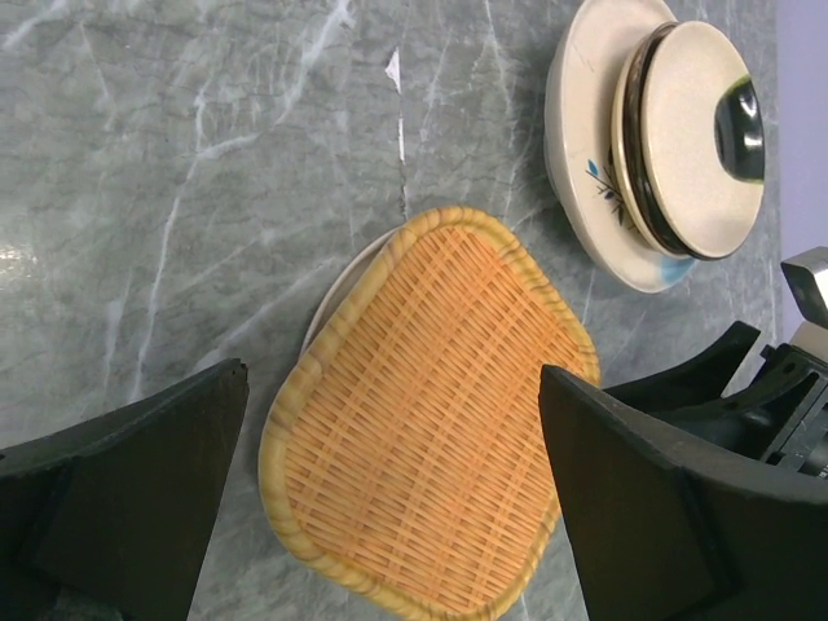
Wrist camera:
Which direction, right or left, would a robot push the pale plate @ (604, 31) to get it to the tan-orange woven-look plate @ (406, 475)? left
So in this shot, is the cream plate @ (703, 141) right or left of the tan-orange woven-look plate @ (406, 475)? right
Direction in the image for moving the cream plate @ (703, 141) to the pale plate @ (604, 31)? Answer up or down. up
Which direction in the image, down or up, should the tan-orange woven-look plate @ (406, 475) be moved toward the cream plate @ (703, 141)? up
Would the fingertips stop short of the tan-orange woven-look plate @ (406, 475) with the gripper advancing 0.9 cm? (yes/no) yes
